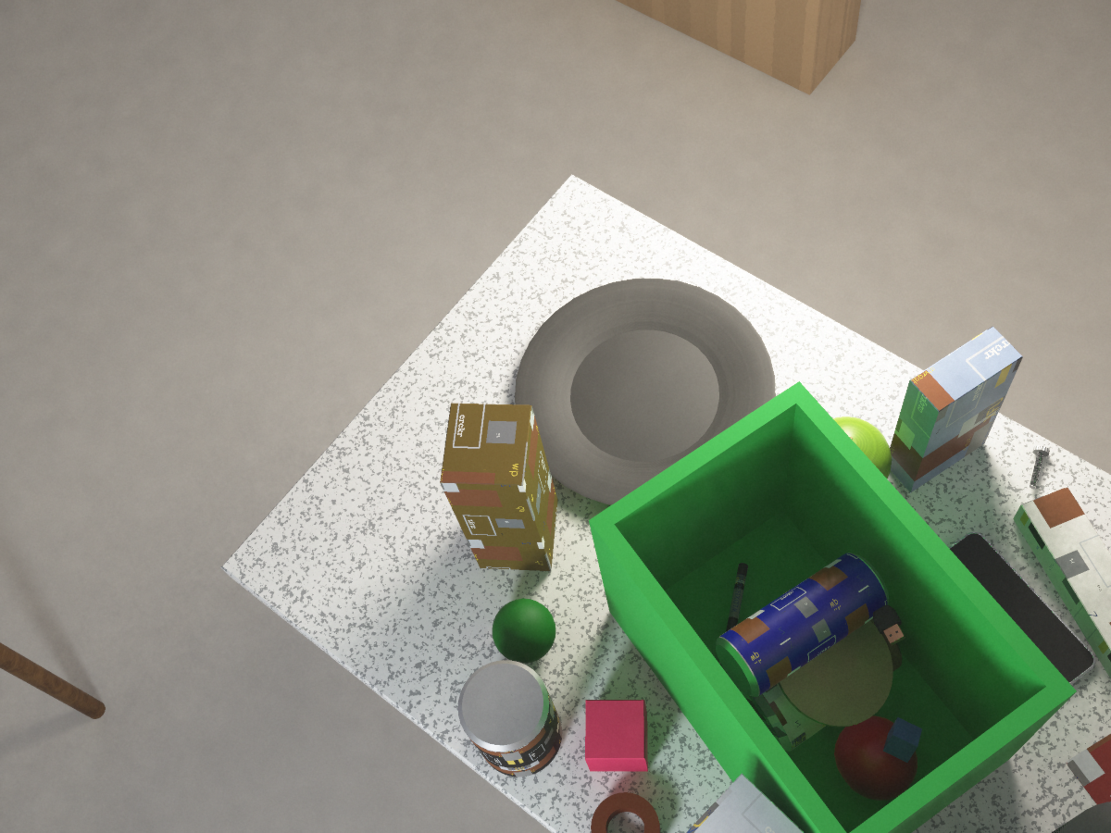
> Need depth of the bolt at <1040, 454> from the camera. (Unit: mm) Answer in JSON.
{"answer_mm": 1169}
> Work out how far the plate at <639, 381> is from the camera's viewpoint. (Unit: mm) Answer in JSON.
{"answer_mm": 1256}
> i need the depth for the block at <903, 739>
(Unit: mm) Answer in JSON.
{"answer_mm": 988}
> Say the depth of the spot at <614, 356>. (Unit: mm) Answer in JSON.
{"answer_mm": 1272}
